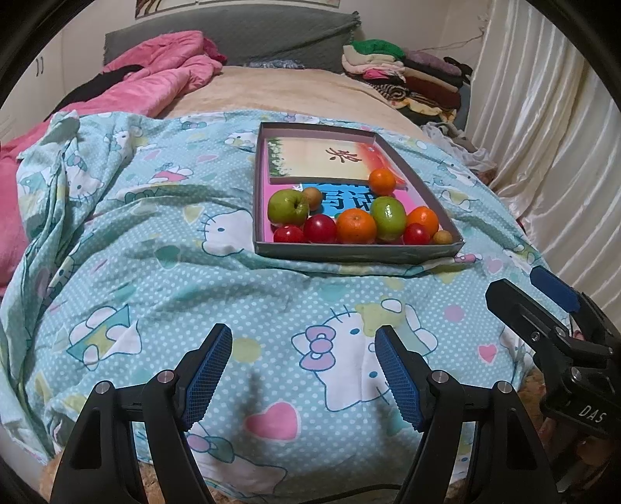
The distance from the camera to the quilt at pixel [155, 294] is 6.8 inches.
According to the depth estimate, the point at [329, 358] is 6.6 inches from the camera.
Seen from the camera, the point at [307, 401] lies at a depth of 5.7 inches.
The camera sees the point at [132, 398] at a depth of 2.4 inches.
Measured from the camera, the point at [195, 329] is 6.1 inches away.
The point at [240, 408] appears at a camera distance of 5.3 inches.
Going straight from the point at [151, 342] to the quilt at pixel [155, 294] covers 1.8 inches.
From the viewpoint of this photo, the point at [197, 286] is 6.4 inches away.
